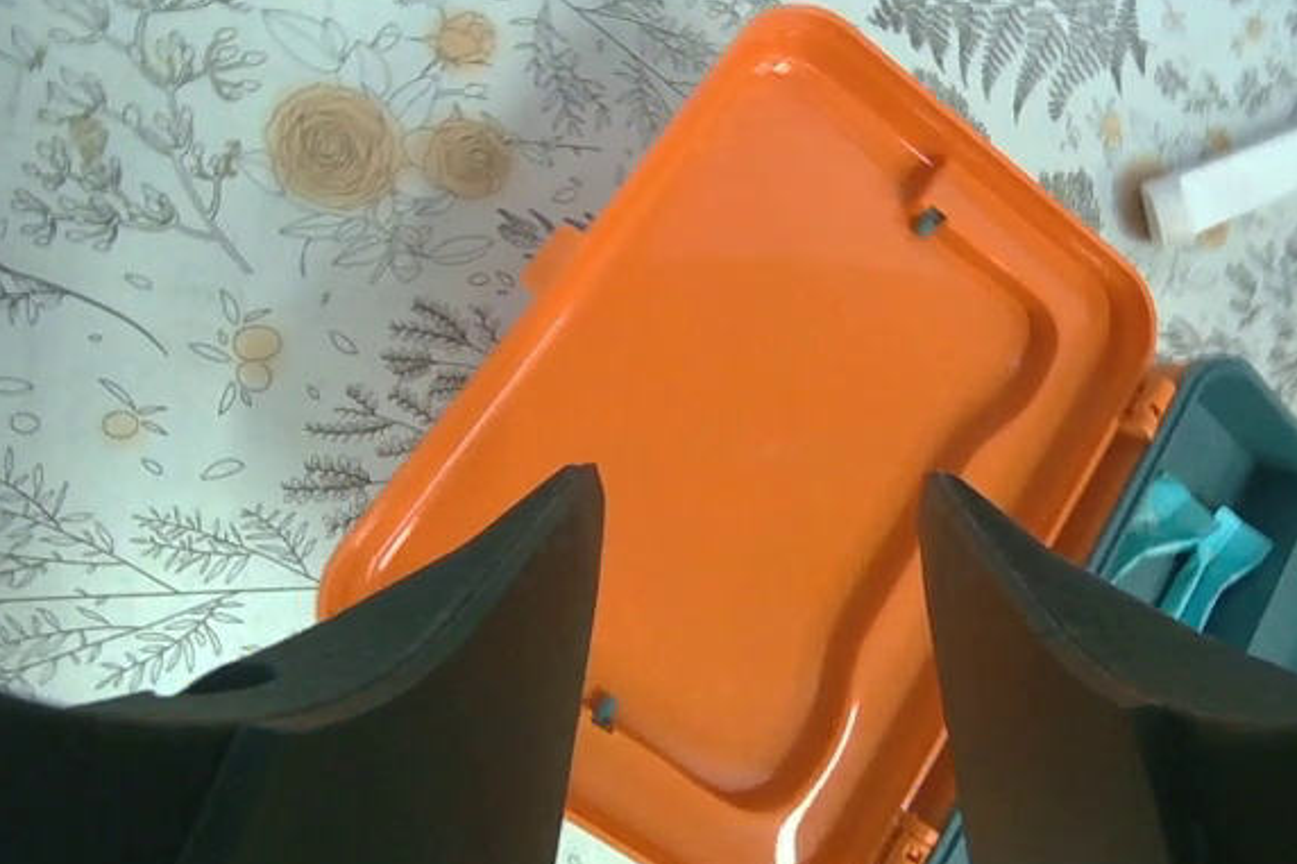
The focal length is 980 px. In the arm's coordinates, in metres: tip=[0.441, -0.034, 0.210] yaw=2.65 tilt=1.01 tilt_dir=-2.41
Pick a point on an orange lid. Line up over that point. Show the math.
Orange lid: at (831, 320)
Spot straight below the gripper: (481, 442)
Offset right in the picture ~ 0.082 m
Offset up in the picture ~ 0.037 m
Picture right, in the arm's axes = (cos(yaw), sin(yaw)) = (cos(2.65), sin(2.65)) = (-0.882, 0.472)
Picture up, in the arm's axes = (-sin(yaw), cos(yaw)) = (-0.472, -0.882)
Move = offset right * picture right + offset up * picture up = 0.082 * (-0.882, 0.472) + 0.037 * (-0.472, -0.882) = (-0.090, 0.006) m
Target = tip + move = (0.441, -0.034) + (-0.090, 0.006) = (0.351, -0.028) m
Length of the move = sqrt((-0.090)**2 + 0.006**2) = 0.090 m
Lined up to begin with (within 0.02 m)? 0.090 >= 0.02, so no
